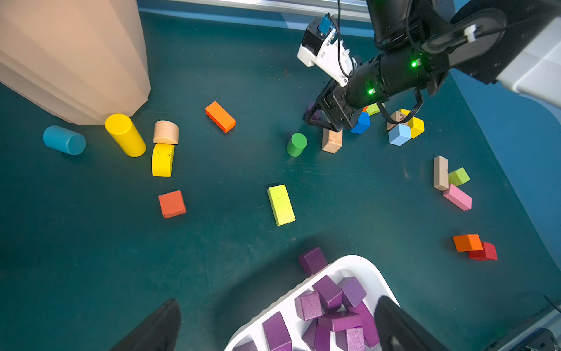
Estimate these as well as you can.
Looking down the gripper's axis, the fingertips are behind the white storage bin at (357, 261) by 0.141m.
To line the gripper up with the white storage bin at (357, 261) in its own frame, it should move 0.113m to the right and 0.120m down.
